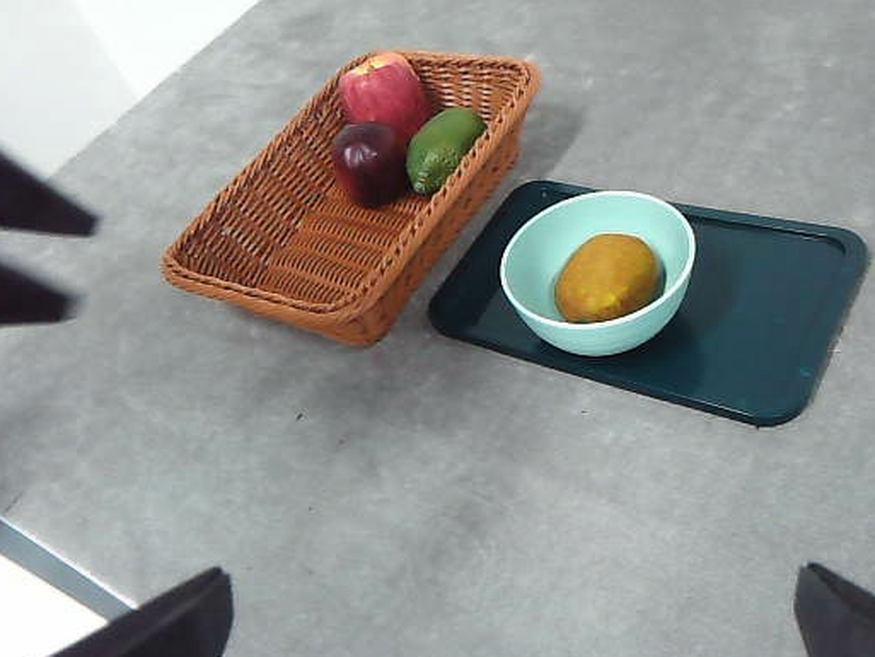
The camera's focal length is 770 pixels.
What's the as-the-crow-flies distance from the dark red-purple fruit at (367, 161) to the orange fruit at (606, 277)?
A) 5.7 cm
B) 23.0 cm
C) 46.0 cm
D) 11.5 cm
B
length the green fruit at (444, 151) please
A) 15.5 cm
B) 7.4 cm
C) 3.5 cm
B
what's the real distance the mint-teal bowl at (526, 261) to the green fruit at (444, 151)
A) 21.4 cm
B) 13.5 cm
B
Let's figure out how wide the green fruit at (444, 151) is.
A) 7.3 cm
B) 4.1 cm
B
